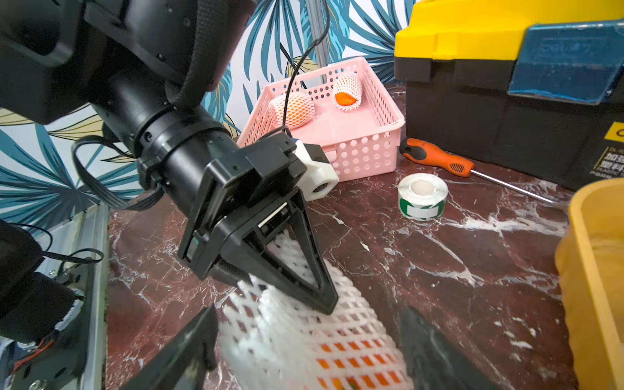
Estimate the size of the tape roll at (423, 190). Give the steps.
Real size ≈ 5.8 cm
Edge pixels: (423, 173), (423, 220)
Apparent size = 220 − 173 = 47 px
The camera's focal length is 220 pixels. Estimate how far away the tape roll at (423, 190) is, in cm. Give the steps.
Depth = focal length × real size / apparent size = 220 × 5.8 / 47 = 27.1 cm
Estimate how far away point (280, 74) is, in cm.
68.9
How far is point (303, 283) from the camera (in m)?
0.13
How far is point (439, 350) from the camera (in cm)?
6.8
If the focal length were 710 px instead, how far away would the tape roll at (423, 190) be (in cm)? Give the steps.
Depth = focal length × real size / apparent size = 710 × 5.8 / 47 = 87.6 cm
